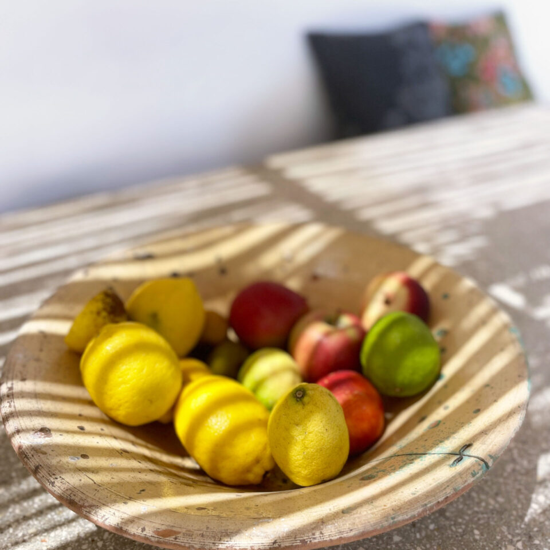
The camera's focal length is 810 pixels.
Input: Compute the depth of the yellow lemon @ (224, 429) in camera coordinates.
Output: About 61 cm.
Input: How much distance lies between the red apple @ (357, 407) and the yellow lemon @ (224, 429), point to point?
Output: About 11 cm.
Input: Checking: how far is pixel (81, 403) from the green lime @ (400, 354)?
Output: About 26 cm.
